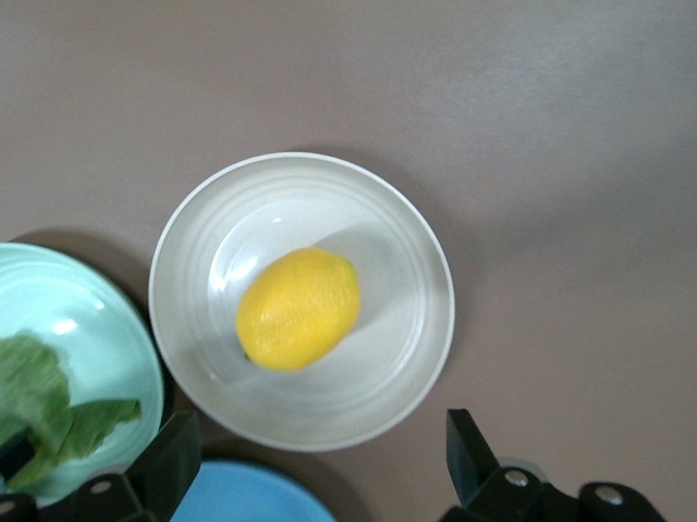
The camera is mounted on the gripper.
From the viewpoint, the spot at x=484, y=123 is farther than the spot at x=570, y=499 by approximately 156 mm.
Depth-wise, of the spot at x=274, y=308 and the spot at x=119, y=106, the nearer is the spot at x=274, y=308.
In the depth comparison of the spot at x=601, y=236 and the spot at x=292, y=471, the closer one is the spot at x=601, y=236.
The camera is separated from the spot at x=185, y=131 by 280 mm.
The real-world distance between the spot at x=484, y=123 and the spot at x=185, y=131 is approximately 193 mm.
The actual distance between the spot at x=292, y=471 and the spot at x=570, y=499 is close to 253 mm.
